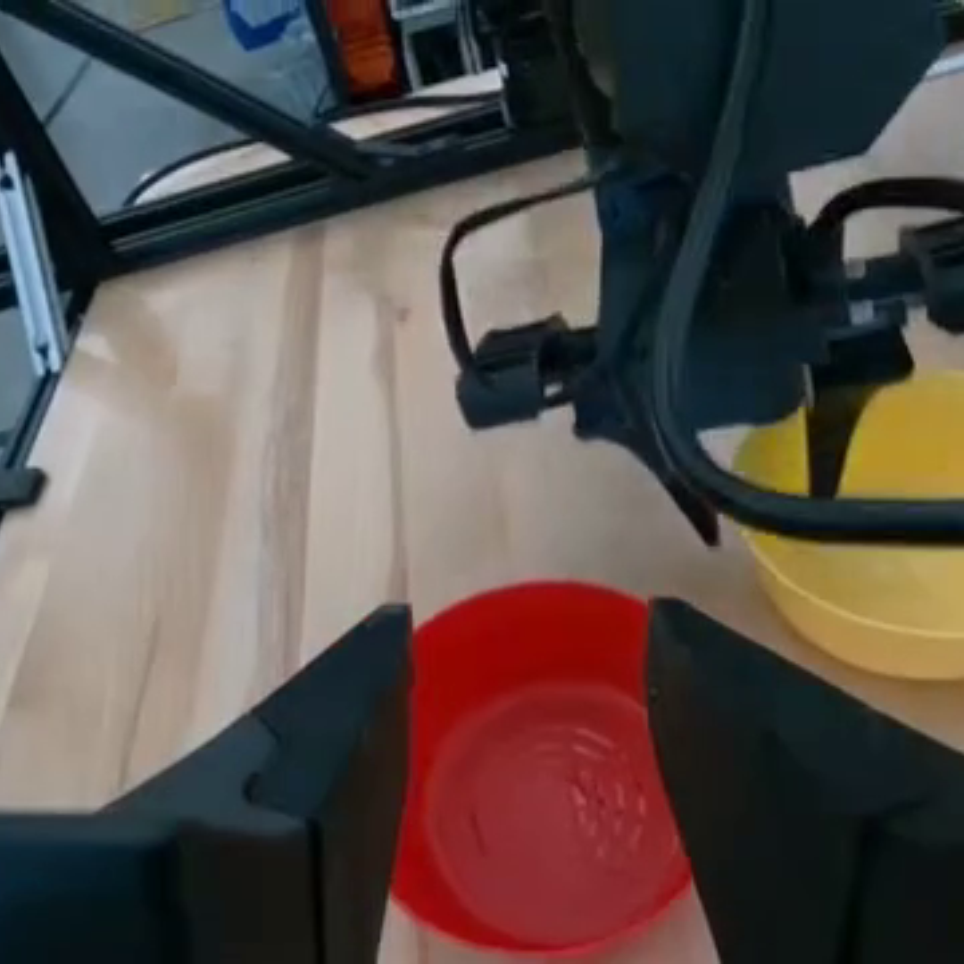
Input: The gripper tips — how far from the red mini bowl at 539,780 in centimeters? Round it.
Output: The fingertips are 20 centimetres from the red mini bowl at 539,780.
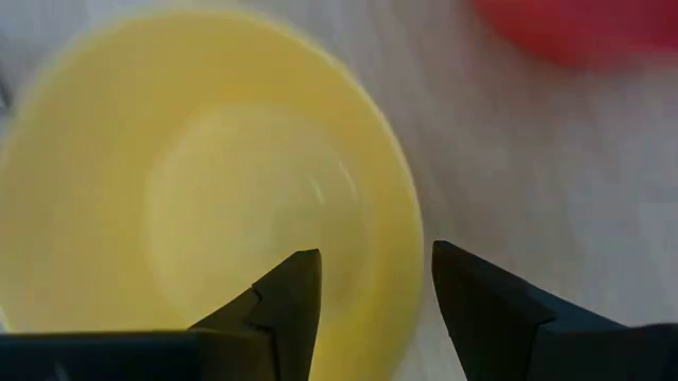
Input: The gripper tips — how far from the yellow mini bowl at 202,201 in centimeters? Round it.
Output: The fingertips are 7 centimetres from the yellow mini bowl at 202,201.
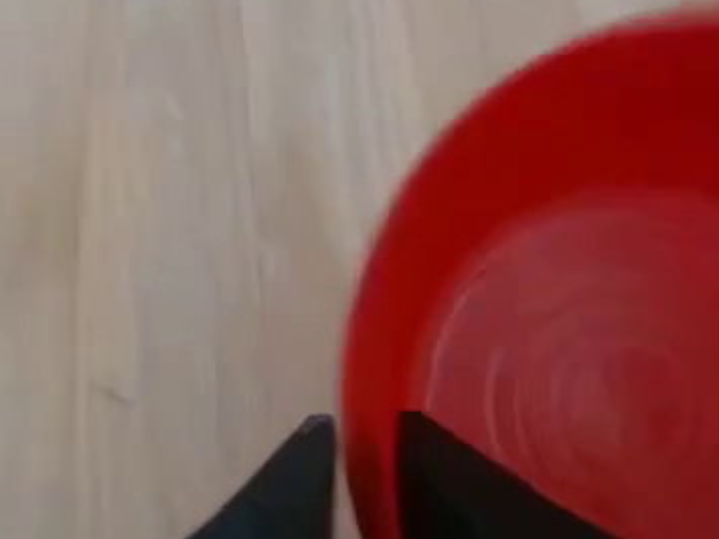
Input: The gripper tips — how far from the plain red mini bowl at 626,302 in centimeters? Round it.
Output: The fingertips are 6 centimetres from the plain red mini bowl at 626,302.
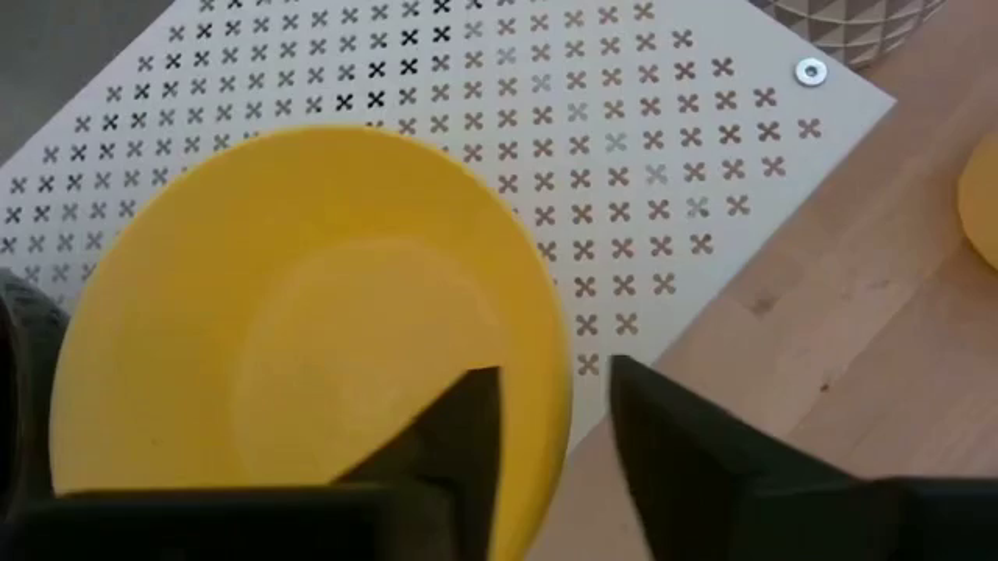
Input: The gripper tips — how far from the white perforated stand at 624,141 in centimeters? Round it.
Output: The fingertips are 8 centimetres from the white perforated stand.
